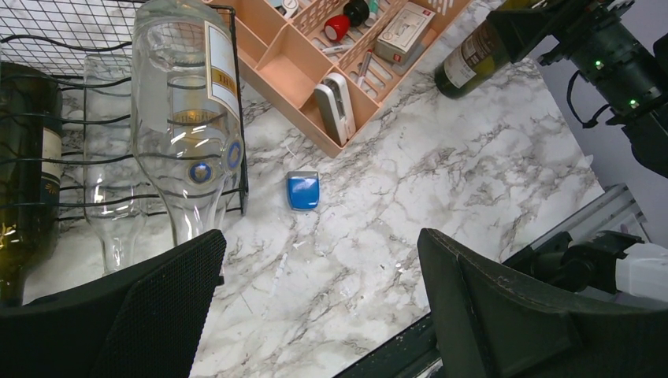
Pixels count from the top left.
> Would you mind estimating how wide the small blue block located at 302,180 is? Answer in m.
About 0.042 metres
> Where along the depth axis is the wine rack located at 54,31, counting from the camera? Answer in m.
About 0.432 metres
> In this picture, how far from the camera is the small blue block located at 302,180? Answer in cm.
About 46.5 centimetres
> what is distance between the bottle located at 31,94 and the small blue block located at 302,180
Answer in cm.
About 30.8 centimetres
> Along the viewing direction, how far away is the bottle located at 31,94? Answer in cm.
About 35.3 centimetres
